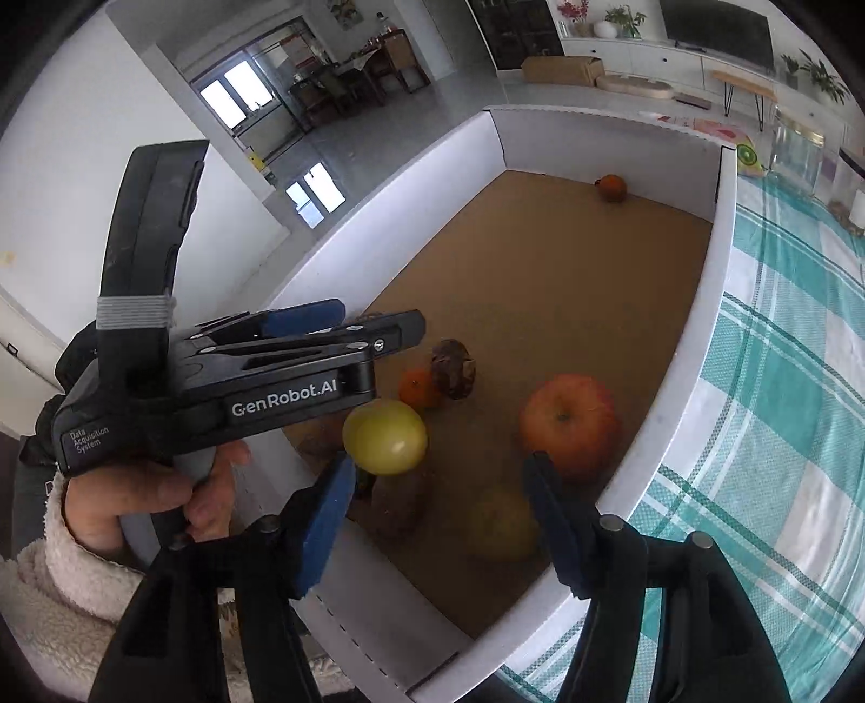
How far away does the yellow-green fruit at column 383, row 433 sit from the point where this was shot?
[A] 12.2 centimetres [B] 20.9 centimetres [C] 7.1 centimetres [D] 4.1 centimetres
B
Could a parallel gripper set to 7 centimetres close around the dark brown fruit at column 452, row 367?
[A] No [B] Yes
B
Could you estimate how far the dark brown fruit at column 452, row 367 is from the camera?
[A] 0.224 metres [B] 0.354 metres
A
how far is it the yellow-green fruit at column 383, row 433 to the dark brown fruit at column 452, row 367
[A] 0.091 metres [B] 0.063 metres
B
